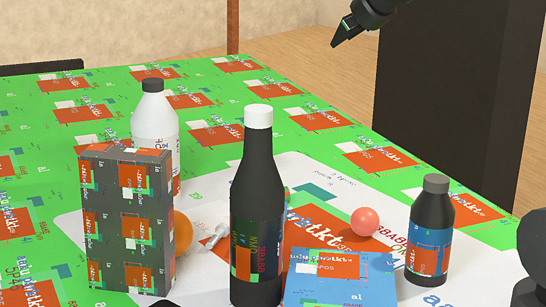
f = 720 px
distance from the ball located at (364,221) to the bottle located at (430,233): 0.132 m
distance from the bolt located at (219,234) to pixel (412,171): 0.389 m
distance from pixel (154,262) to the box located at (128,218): 0.059 m
